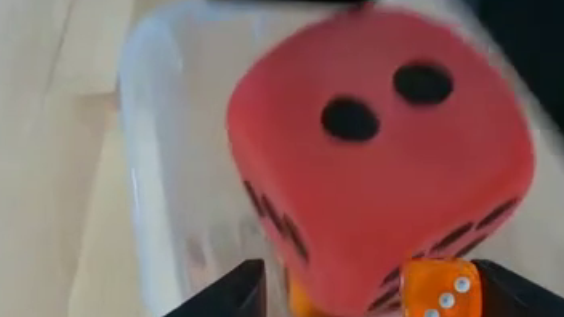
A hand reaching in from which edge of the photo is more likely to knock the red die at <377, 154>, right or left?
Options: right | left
right

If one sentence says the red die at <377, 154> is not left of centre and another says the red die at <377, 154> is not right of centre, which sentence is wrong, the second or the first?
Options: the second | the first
the second

